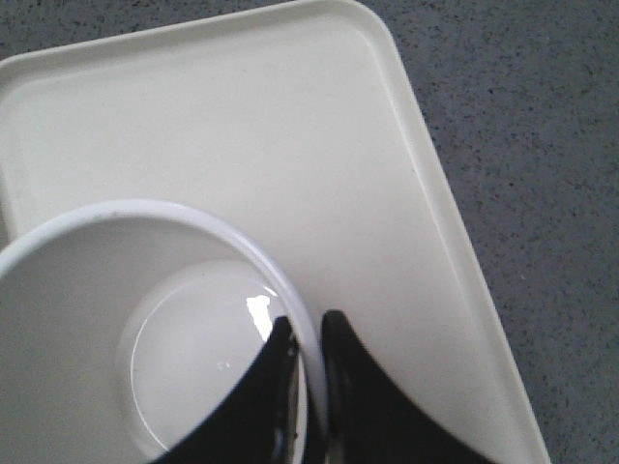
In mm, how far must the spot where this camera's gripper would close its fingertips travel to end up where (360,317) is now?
128

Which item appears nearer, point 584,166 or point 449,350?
point 449,350

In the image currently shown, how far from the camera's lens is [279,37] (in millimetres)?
260

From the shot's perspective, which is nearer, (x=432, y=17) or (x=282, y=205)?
(x=282, y=205)

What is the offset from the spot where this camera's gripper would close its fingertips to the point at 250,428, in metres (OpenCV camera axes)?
(-0.011, -0.001, -0.046)

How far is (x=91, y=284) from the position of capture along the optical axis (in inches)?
5.88

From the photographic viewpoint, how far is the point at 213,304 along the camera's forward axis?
0.629 ft

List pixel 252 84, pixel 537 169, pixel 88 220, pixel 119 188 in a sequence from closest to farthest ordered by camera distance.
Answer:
pixel 88 220 → pixel 119 188 → pixel 252 84 → pixel 537 169

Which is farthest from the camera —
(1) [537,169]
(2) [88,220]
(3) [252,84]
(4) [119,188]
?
(1) [537,169]

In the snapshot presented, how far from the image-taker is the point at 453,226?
9.95 inches

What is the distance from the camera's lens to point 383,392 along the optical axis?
80mm

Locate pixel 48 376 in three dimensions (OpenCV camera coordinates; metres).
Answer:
(-0.075, 0.045, 0.140)

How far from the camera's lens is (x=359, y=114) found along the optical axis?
0.26m

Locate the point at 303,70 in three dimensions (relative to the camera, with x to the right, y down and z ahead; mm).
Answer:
(-2, -82, 260)

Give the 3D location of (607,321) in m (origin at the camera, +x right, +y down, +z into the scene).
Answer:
(0.167, 0.056, 0.266)

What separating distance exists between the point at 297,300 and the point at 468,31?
0.764 ft

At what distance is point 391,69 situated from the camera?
0.26 m

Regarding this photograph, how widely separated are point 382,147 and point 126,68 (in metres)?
0.14

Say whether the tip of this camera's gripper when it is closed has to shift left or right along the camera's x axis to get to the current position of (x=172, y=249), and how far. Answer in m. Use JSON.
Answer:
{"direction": "left", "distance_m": 0.049}

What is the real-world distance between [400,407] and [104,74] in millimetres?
226

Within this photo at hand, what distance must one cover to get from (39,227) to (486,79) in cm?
25.0

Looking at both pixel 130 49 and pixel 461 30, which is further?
pixel 461 30

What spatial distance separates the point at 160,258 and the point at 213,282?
0.107ft

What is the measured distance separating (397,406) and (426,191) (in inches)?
7.64

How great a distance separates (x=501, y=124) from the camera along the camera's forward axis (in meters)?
0.28

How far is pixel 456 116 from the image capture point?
27.3 cm

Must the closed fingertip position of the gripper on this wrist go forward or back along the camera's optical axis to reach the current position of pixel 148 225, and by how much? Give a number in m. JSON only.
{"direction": "forward", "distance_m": 0.021}
